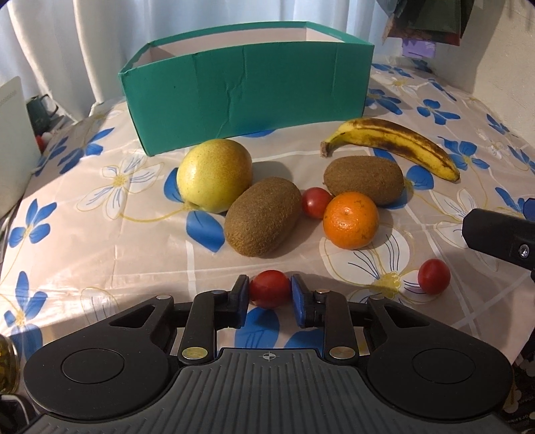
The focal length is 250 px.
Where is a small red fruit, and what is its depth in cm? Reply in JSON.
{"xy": [270, 291], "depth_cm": 13.6}
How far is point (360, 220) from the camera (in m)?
0.16
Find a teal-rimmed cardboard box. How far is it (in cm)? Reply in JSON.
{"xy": [192, 88], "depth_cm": 21.6}
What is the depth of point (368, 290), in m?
0.16
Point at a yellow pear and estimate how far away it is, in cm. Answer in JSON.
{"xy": [214, 174], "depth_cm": 17.3}
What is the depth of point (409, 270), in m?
0.17
